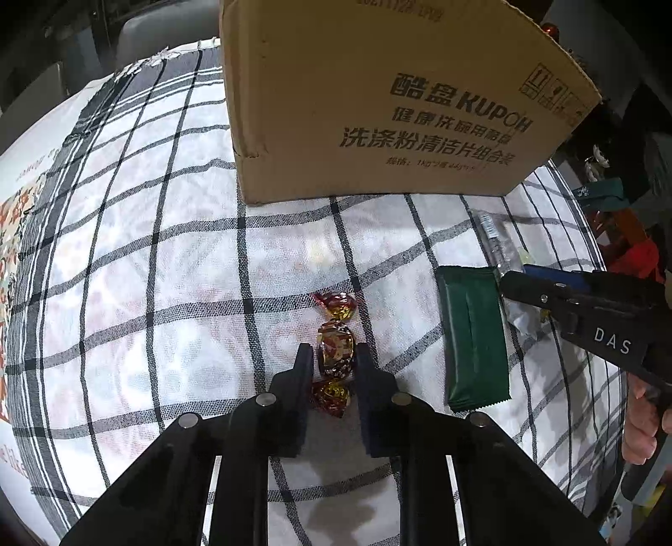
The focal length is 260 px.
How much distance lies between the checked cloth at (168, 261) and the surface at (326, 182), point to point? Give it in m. 0.105 m
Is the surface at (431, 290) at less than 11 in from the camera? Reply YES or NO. YES
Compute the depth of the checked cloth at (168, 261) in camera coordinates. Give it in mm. 130 mm
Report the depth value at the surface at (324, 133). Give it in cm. 10.5 cm
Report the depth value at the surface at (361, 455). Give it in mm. 113 mm
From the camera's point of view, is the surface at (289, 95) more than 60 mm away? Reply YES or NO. YES
